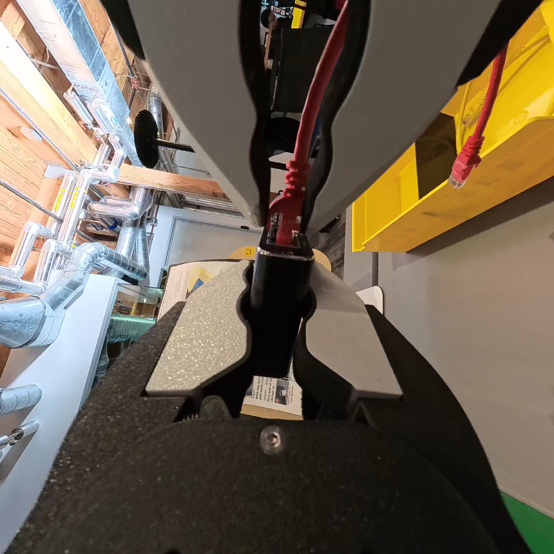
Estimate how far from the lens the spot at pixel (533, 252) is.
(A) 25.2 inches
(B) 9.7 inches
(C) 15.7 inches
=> B
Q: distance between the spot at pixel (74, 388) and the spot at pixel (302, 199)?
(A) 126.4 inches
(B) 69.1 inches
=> A
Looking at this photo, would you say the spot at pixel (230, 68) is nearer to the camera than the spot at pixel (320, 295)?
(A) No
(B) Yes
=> B
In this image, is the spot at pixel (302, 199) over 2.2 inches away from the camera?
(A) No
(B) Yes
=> B
